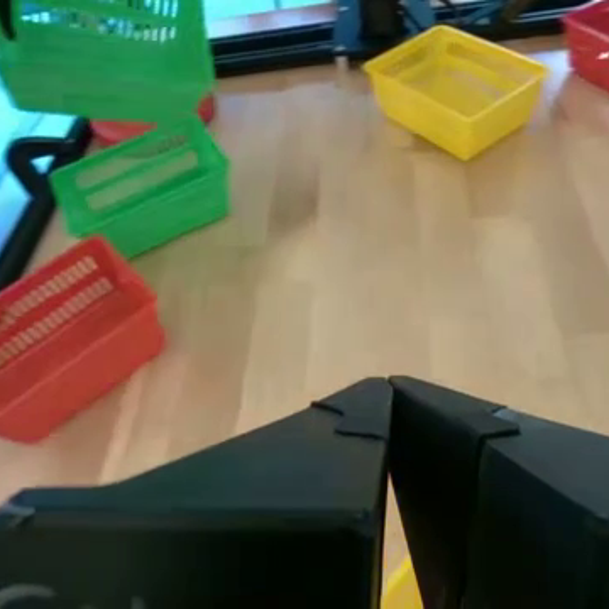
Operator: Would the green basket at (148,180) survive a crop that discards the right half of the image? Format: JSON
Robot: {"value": "yes"}
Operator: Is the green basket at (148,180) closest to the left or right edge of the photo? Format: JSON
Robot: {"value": "left"}
